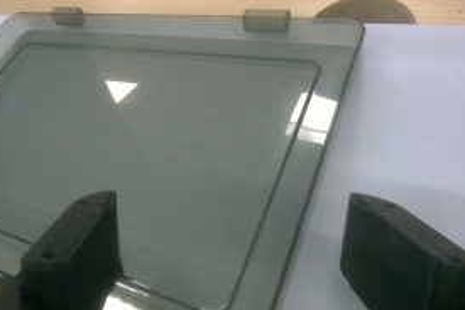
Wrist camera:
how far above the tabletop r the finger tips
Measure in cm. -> 2.4 centimeters.
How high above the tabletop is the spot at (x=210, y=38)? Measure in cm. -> 0.0 centimeters.
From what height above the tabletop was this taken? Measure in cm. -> 12.7 centimeters.
